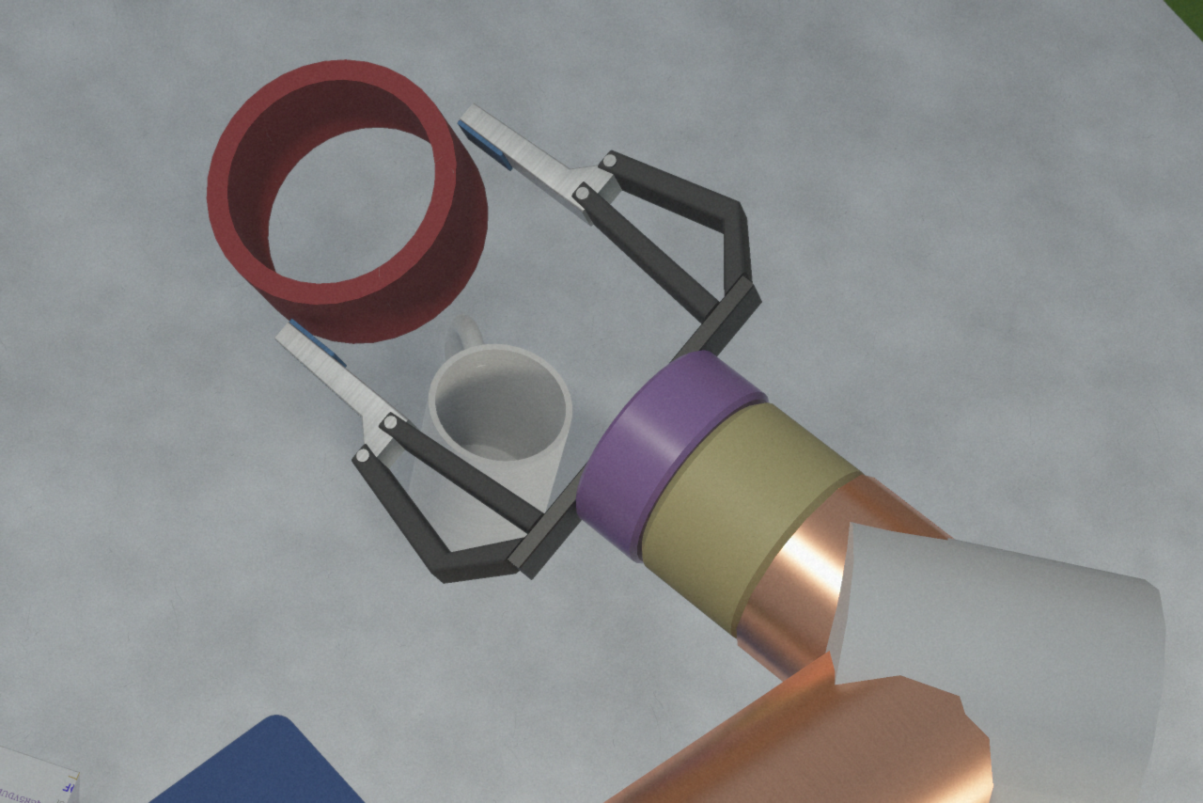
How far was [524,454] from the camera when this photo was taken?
140.4 cm

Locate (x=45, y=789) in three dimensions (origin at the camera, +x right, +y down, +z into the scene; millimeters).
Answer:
(-228, 159, 1202)

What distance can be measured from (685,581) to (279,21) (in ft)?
2.130

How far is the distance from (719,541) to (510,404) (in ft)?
1.407

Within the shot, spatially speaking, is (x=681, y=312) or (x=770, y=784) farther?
(x=681, y=312)

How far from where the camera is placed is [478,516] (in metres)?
1.348

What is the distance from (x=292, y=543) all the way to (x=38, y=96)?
0.286 meters

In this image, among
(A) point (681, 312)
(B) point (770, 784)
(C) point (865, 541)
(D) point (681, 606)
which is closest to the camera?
(B) point (770, 784)

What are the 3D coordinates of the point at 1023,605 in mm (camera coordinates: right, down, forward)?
(134, 65, 930)

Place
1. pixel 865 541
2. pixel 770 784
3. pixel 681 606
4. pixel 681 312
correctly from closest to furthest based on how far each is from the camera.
pixel 770 784 → pixel 865 541 → pixel 681 606 → pixel 681 312

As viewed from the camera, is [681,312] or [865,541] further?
[681,312]

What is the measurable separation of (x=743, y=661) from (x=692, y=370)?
0.417 m

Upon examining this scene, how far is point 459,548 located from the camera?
4.510 feet

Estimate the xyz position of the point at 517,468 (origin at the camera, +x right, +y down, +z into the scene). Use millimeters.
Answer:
(-38, 30, 1314)

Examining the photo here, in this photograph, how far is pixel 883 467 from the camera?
144.9 cm

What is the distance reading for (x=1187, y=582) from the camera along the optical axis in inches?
56.77

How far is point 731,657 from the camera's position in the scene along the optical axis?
1.378 meters

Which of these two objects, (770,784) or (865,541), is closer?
(770,784)

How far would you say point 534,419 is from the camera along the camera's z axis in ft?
4.521

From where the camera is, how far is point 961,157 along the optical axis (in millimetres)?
1564

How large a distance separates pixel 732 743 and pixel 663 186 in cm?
22.1

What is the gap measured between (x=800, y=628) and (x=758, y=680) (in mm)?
427

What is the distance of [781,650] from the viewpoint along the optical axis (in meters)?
0.960
